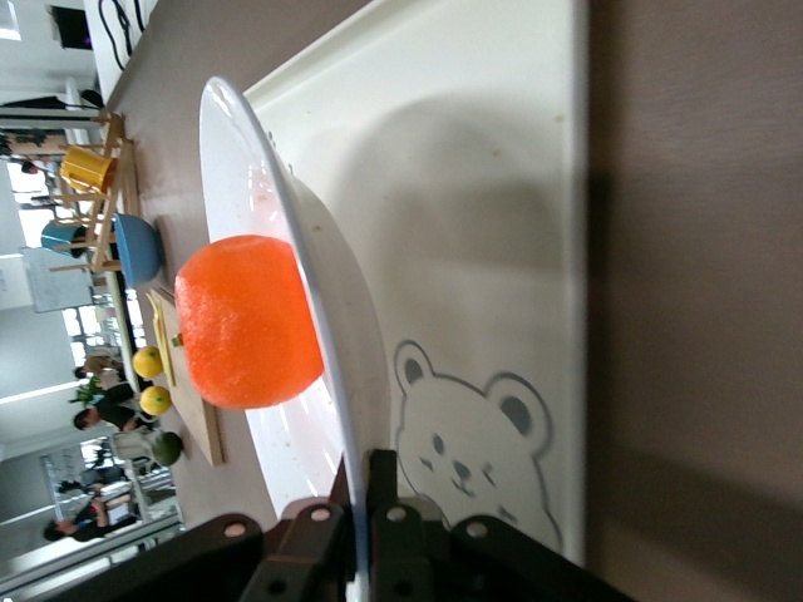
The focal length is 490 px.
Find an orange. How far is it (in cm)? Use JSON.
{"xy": [249, 341], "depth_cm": 17.1}
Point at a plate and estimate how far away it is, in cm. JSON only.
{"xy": [339, 417], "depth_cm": 12.3}
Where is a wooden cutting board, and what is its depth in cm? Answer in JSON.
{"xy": [196, 413], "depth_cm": 76.8}
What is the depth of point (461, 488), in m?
0.232
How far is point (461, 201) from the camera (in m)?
0.194
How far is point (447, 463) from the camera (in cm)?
23.7
